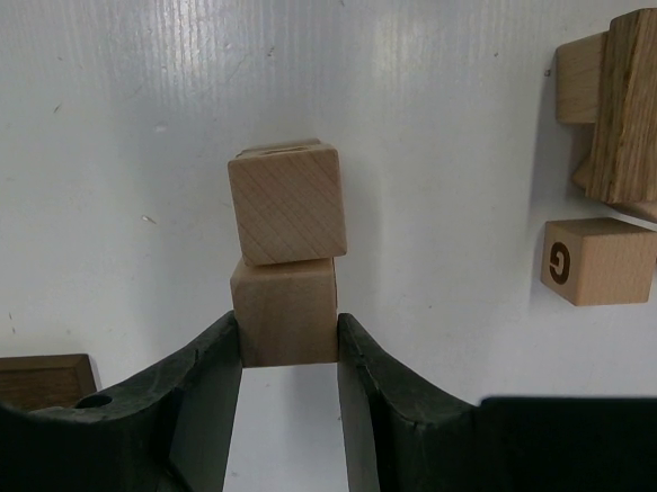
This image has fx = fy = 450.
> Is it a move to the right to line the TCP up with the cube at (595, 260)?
Yes
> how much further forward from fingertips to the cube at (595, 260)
Roughly 3.2 cm ahead of the tips.
